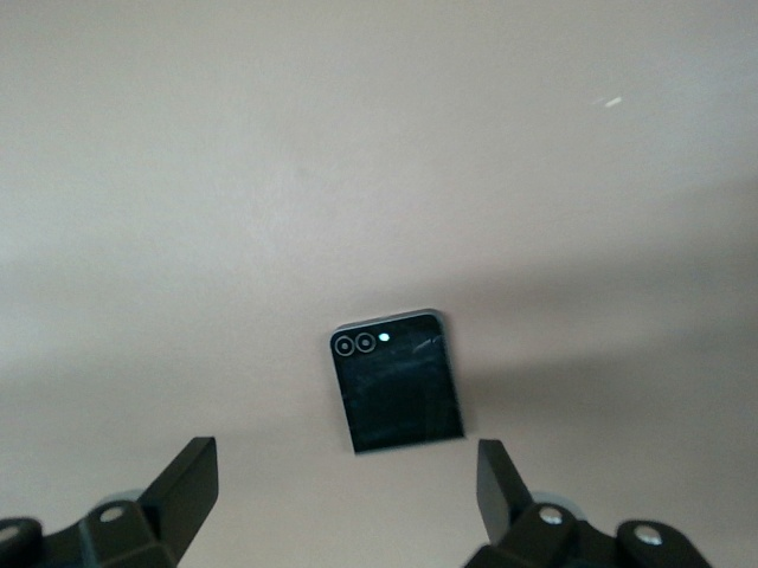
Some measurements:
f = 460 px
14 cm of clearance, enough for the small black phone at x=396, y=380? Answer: yes
